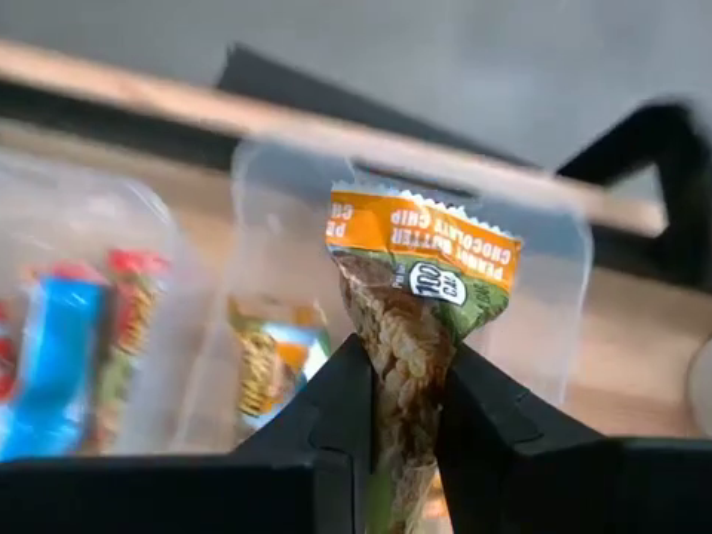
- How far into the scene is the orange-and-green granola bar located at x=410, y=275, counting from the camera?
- Approximately 9.1 centimetres
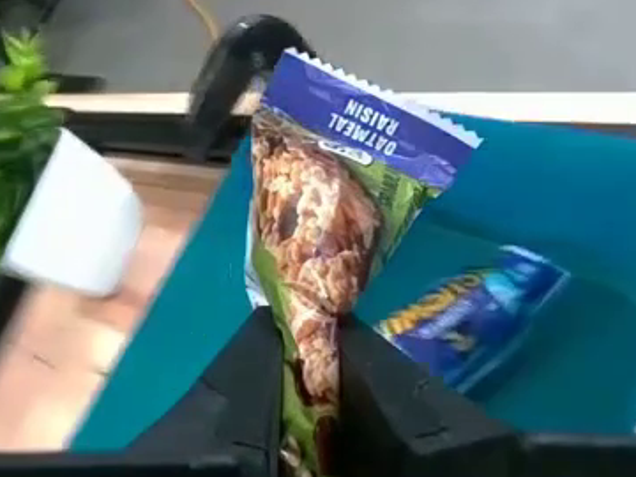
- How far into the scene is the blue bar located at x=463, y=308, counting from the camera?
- Approximately 17.5 centimetres
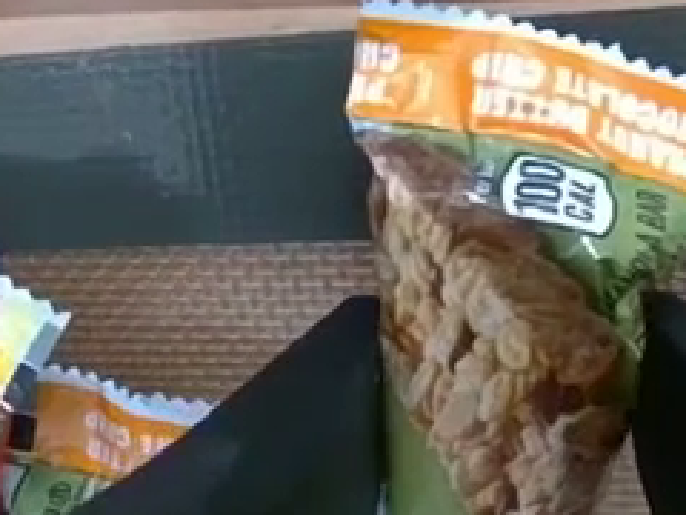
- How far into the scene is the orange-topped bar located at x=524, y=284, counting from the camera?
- Approximately 8.5 centimetres
